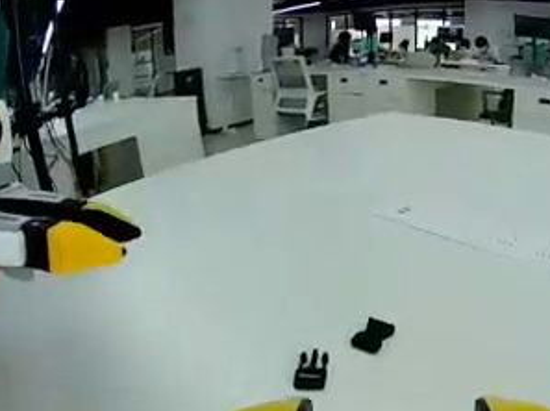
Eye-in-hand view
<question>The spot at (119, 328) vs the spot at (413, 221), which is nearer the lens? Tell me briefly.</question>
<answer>The spot at (119, 328) is closer to the camera.</answer>
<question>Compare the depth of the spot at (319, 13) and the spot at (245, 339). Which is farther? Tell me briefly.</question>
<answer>That would be the spot at (319, 13).</answer>
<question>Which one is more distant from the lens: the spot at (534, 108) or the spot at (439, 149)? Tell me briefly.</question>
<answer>Probably the spot at (534, 108).</answer>
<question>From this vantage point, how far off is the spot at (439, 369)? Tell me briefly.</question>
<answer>Somewhere near 22.8 centimeters.</answer>
